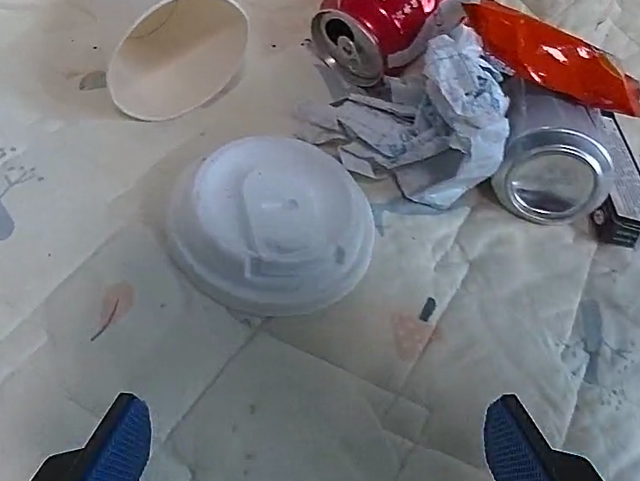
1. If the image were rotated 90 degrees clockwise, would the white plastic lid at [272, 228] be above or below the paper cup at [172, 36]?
below
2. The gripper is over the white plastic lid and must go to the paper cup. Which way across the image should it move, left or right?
left
